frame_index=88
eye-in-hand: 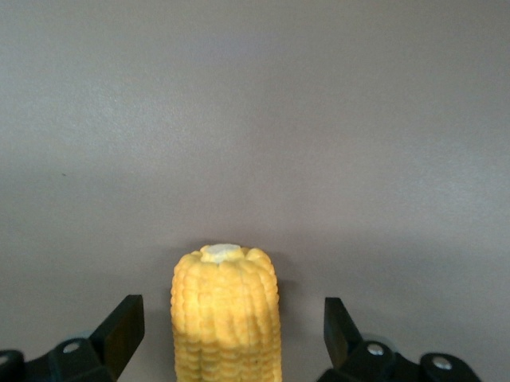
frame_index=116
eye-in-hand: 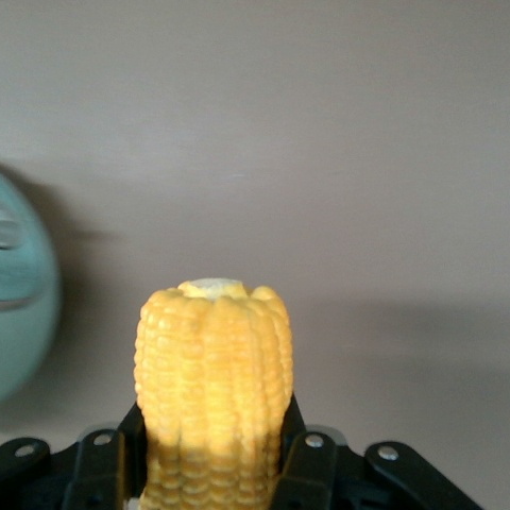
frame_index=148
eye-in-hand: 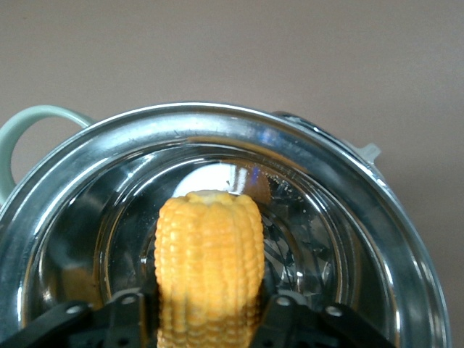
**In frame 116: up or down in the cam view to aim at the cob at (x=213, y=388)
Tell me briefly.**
Up, as the camera sees it.

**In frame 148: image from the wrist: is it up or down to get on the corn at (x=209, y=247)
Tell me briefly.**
Shift up.

